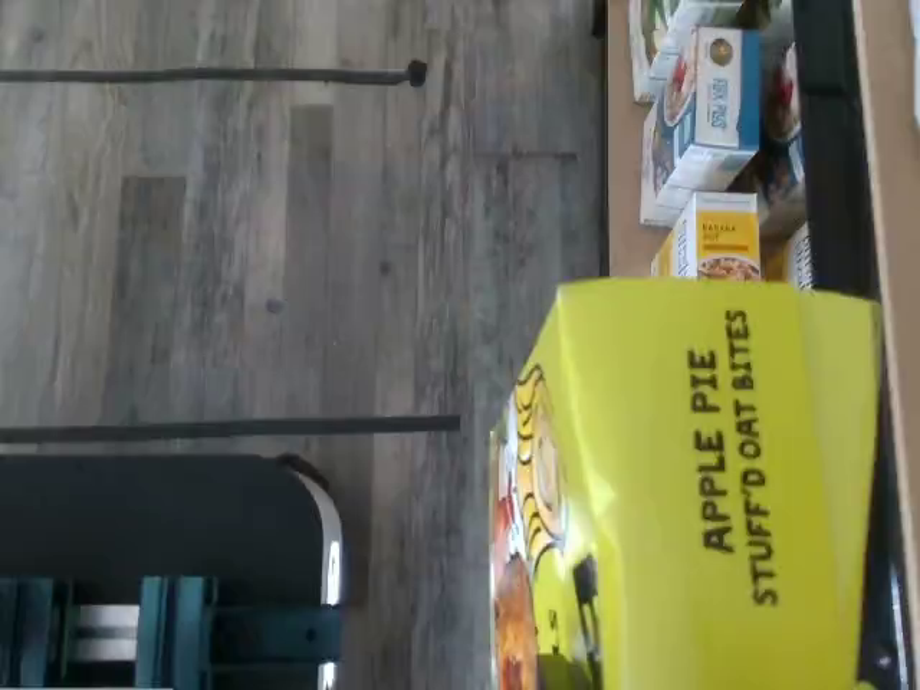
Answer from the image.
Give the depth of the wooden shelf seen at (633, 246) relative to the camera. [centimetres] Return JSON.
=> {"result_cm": 100.8}
